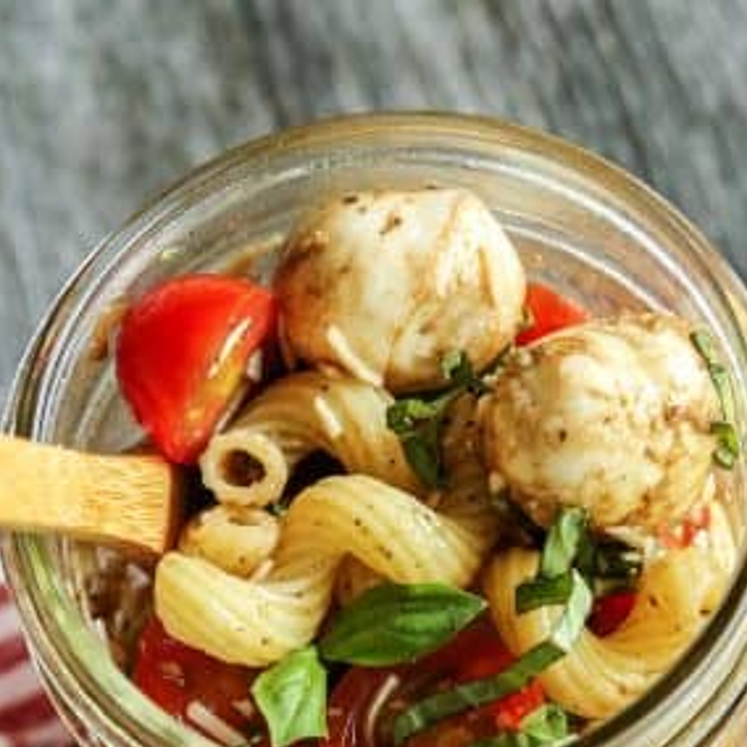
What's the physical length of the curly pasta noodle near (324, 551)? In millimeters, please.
around 36 mm

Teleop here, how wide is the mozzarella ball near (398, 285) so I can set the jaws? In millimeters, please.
around 27 mm

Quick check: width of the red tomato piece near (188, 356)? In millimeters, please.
around 19 mm

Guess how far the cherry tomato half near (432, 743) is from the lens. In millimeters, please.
around 327 mm

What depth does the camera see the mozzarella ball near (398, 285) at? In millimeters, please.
around 334 mm

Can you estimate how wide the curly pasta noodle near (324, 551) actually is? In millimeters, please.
around 12 mm

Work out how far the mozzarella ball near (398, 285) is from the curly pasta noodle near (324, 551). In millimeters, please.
around 29 mm

